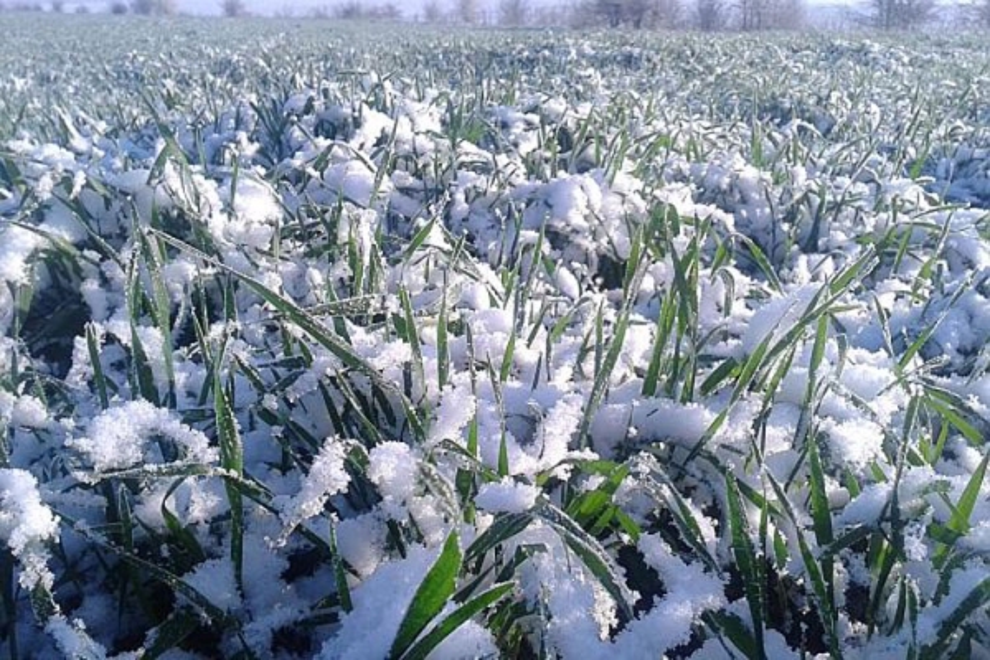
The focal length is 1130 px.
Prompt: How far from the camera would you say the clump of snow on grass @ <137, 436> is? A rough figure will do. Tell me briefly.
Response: Around 16 inches.

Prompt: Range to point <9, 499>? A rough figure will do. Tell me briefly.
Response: Around 14 inches.

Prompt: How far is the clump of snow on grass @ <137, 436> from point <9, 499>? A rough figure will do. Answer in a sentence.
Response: My estimate is 2 inches.

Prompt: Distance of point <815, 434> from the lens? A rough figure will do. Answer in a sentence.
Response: The camera is 17 inches from point <815, 434>.

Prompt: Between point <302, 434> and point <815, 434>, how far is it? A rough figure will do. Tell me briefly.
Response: ~8 inches

